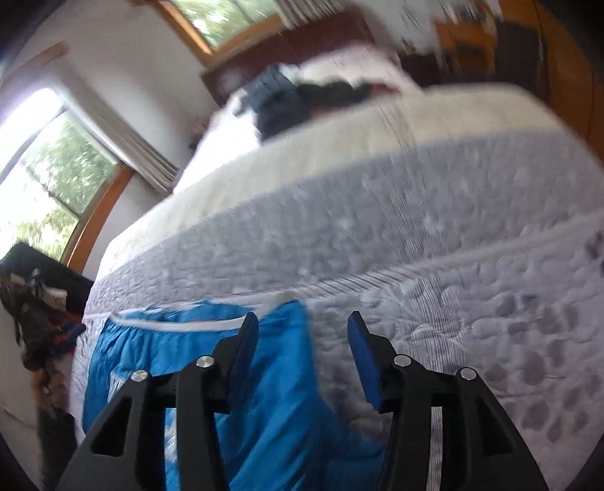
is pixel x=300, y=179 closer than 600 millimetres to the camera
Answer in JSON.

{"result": true}

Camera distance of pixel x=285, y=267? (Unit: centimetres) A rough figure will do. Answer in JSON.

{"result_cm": 23}

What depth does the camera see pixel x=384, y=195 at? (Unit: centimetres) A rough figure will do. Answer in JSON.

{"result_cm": 22}

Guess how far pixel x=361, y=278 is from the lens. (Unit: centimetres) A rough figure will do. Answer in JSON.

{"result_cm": 19}

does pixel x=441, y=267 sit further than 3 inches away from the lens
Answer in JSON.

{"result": true}

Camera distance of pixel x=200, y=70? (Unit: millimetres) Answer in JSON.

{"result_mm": 1750}

